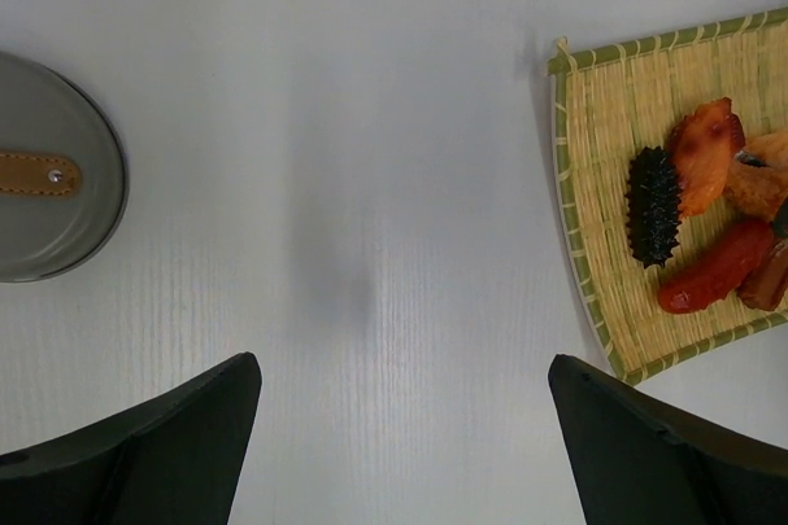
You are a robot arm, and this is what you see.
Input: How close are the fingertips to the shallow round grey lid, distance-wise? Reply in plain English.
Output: It's 20.0 cm.
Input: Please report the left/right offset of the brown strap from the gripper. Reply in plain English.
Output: 17.6 cm to the left to line up with the brown strap.
